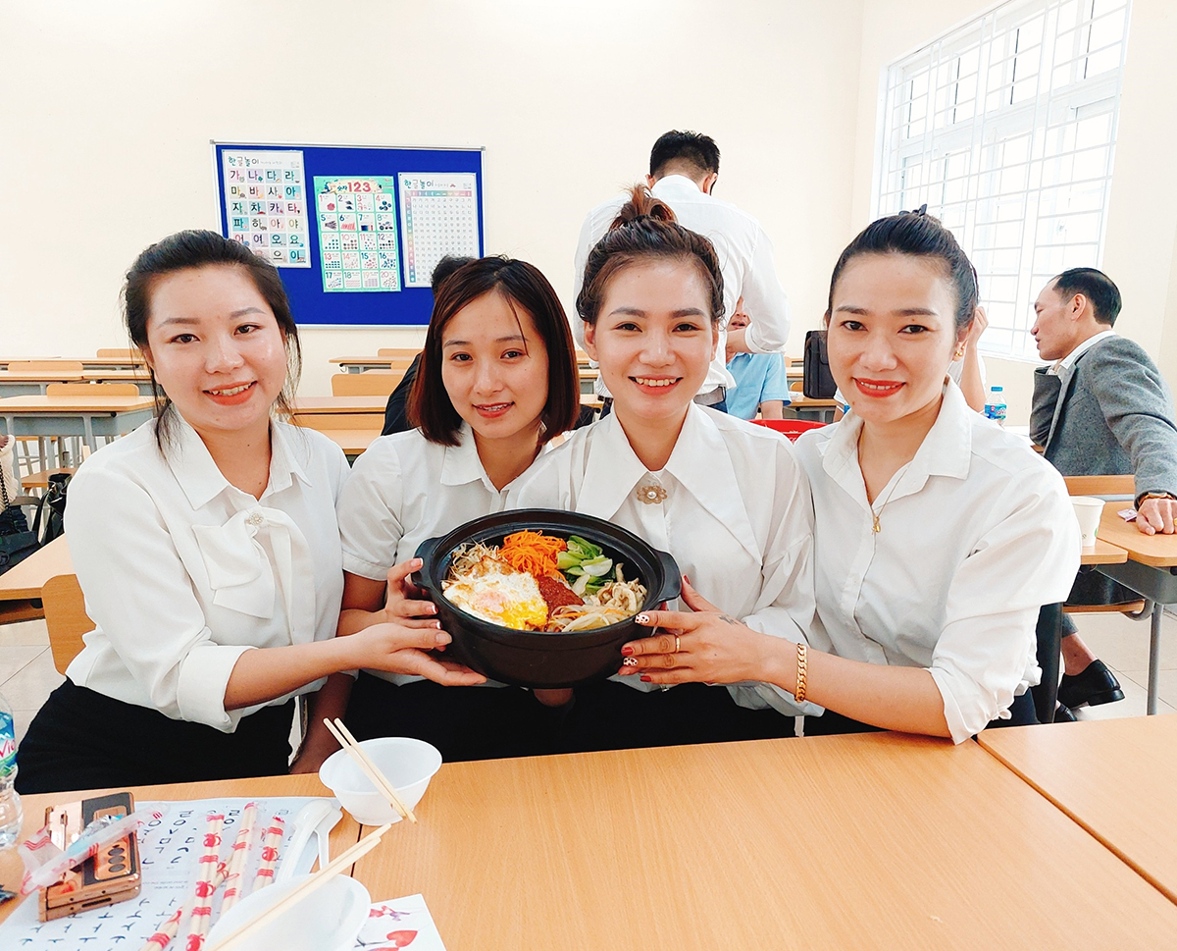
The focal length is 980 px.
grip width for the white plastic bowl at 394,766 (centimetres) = 11.4
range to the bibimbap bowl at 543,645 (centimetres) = 99.7
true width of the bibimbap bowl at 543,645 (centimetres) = 26.0
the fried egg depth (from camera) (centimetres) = 111.1
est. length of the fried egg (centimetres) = 12.0
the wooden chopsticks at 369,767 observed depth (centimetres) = 96.6
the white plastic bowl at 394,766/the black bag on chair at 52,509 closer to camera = white plastic bowl
